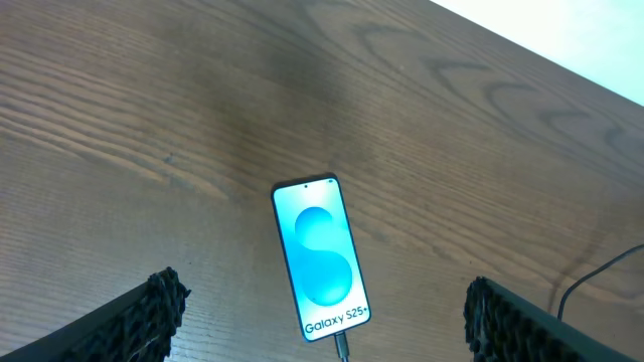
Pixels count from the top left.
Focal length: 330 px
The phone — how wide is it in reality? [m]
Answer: 0.074 metres.
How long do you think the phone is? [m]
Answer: 0.162 metres.
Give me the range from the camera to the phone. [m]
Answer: 0.335 metres.
